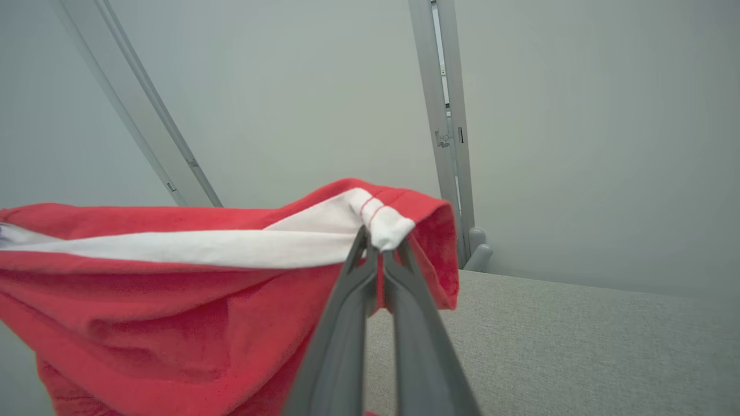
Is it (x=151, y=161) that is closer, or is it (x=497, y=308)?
(x=497, y=308)

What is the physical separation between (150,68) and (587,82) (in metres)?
1.076

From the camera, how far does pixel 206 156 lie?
946 mm

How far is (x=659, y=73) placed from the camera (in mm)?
371

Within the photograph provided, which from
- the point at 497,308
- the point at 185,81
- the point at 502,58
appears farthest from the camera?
the point at 185,81

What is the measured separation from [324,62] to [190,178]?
0.745 m

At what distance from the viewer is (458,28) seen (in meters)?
0.446

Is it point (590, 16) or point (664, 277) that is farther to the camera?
point (664, 277)

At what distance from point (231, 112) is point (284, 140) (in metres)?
0.179

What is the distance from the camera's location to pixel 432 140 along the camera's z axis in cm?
57.6

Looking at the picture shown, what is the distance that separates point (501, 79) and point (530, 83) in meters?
0.045

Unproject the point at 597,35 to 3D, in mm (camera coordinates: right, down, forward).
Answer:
(317, -237, 377)

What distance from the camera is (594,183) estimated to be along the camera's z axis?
0.491m

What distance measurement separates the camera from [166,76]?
803 millimetres

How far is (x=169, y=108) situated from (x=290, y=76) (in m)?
0.521

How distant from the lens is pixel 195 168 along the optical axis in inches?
39.82

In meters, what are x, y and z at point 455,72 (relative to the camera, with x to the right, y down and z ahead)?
(0.149, -0.230, 0.485)

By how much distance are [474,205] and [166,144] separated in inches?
39.81

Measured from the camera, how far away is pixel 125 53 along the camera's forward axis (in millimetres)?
781

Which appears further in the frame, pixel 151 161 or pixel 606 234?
pixel 151 161

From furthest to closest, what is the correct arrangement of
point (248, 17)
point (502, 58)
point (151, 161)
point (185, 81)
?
point (151, 161) > point (185, 81) > point (248, 17) > point (502, 58)

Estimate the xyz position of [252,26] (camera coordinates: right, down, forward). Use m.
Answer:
(-0.249, -0.386, 0.597)

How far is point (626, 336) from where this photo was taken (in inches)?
10.94
